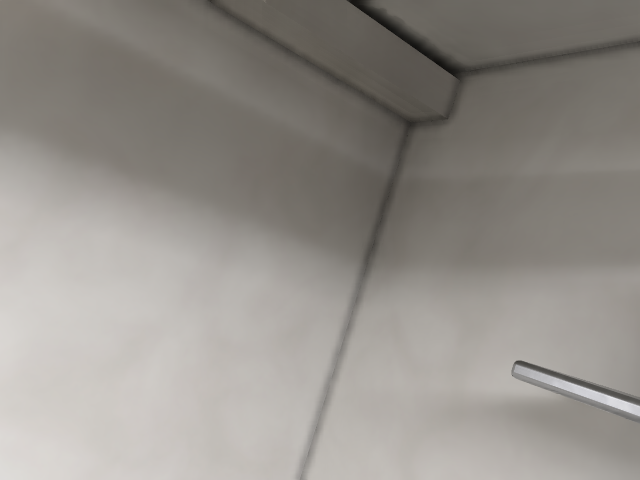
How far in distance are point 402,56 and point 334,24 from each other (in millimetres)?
250

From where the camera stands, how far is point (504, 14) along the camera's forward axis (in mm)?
1444

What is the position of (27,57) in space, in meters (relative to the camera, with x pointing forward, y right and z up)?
(1.301, -0.657, 0.410)

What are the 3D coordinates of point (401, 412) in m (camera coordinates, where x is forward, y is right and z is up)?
(1.609, 0.226, -0.479)

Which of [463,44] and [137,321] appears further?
[463,44]

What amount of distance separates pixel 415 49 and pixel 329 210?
543mm

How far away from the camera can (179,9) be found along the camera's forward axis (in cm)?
148.0

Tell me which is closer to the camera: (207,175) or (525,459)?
(525,459)

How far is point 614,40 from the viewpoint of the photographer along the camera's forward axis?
1.41m

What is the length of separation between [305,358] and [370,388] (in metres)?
0.23

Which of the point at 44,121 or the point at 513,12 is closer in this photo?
the point at 44,121

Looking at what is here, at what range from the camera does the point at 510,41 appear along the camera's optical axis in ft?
5.12

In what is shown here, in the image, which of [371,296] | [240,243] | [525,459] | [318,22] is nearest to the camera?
[525,459]

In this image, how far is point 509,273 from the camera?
1.47 m

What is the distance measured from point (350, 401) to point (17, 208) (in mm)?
1071

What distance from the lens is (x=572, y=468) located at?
3.945 ft

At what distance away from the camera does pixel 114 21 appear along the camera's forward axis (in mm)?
1396

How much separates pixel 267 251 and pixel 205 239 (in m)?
0.20

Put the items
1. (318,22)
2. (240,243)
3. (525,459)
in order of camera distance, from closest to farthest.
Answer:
(525,459)
(318,22)
(240,243)

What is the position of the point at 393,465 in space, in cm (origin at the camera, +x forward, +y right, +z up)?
(157.5, 20.0, -61.3)

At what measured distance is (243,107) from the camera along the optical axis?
160.9cm

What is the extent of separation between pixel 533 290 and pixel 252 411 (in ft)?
2.89

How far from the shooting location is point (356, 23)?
1.58 metres
